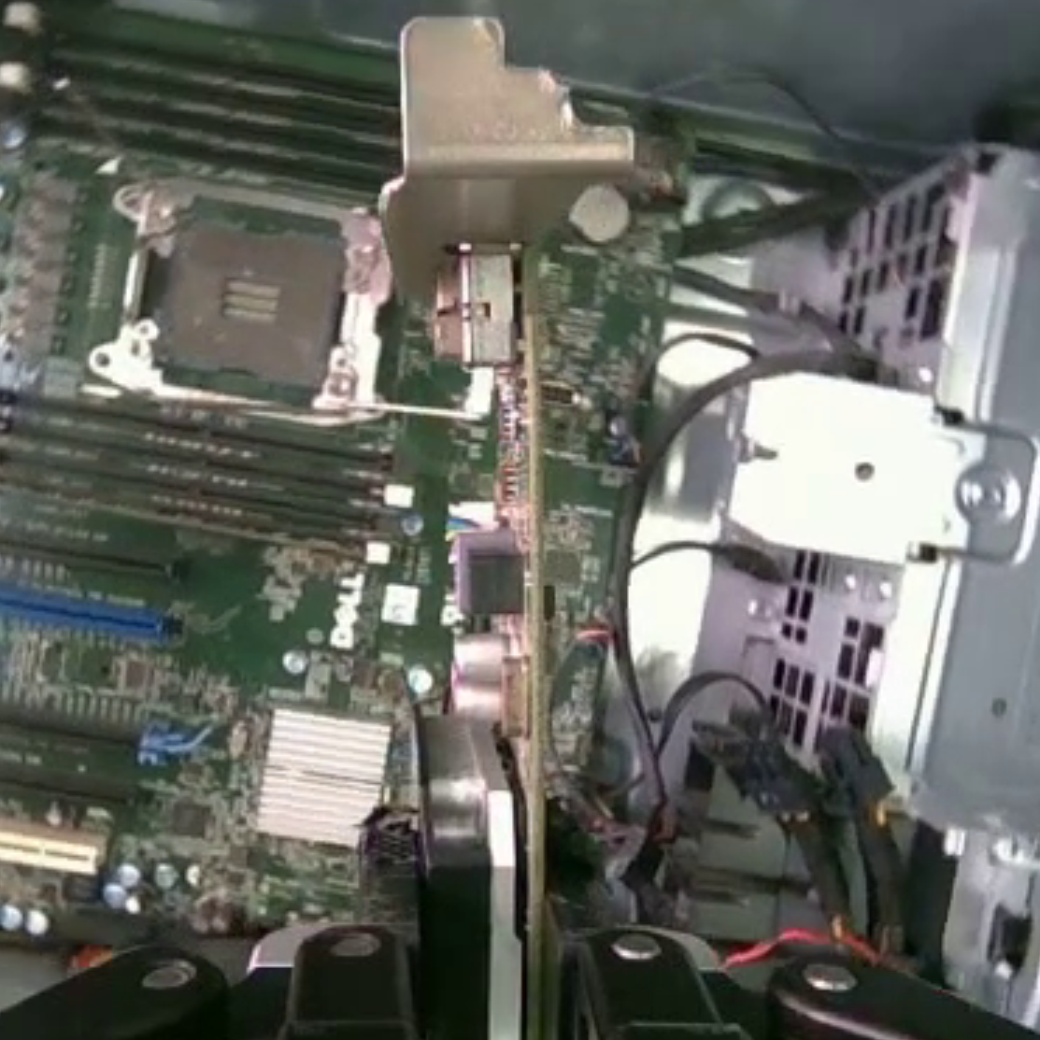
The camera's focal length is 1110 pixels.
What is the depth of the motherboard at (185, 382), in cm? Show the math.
Physical span ≈ 30.7 cm
Opposite edges: (130, 920), (222, 31)
Span in the image = √((222 − 130)² + (920 − 31)²) = 894 px
Depth = focal length × physical span / span in the image = 1110 × 30.7 / 894 = 38.1 cm
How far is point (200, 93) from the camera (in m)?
0.376
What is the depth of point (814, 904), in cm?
32.1
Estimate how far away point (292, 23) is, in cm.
36.9
